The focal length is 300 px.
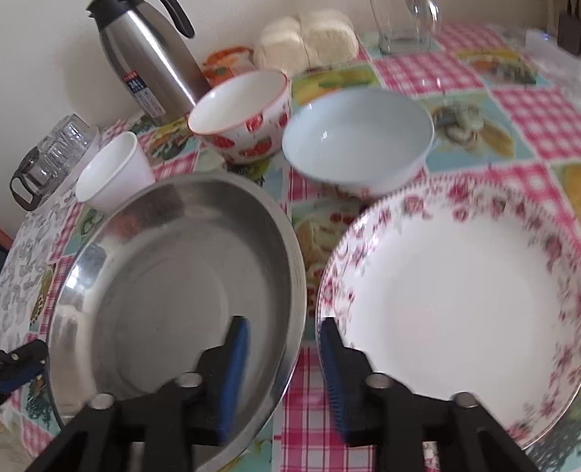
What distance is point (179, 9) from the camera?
31.7cm

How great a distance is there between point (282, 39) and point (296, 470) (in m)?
0.46

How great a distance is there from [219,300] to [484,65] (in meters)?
0.42

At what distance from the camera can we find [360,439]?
62 mm

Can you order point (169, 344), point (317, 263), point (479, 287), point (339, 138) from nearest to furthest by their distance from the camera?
1. point (479, 287)
2. point (169, 344)
3. point (317, 263)
4. point (339, 138)

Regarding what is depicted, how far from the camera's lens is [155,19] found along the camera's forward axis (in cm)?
33.5

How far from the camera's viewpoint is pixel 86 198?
288 mm

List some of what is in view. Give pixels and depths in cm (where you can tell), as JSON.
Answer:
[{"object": "white bowl", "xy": [116, 177], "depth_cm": 29.2}, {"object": "pale blue bowl", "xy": [357, 139], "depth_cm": 23.2}, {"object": "glass vase", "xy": [400, 19]}, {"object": "steel thermos jug", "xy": [150, 52], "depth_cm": 35.6}, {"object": "strawberry bowl", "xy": [246, 120]}, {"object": "steel plate", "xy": [179, 283], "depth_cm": 21.2}]

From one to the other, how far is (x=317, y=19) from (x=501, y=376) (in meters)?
0.45

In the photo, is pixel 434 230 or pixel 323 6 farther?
pixel 323 6

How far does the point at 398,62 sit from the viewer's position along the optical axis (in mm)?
336

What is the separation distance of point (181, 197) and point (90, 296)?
0.414 ft

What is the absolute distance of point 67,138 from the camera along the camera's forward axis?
1.649 ft

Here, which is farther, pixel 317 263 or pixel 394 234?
pixel 317 263

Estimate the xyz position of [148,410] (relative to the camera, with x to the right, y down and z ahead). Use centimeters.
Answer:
(-3.9, 4.8, 6.4)

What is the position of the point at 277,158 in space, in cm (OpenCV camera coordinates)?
(-1.4, -8.1, 30.0)

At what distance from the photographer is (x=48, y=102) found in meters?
0.54

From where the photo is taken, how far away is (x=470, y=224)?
18.3 centimetres
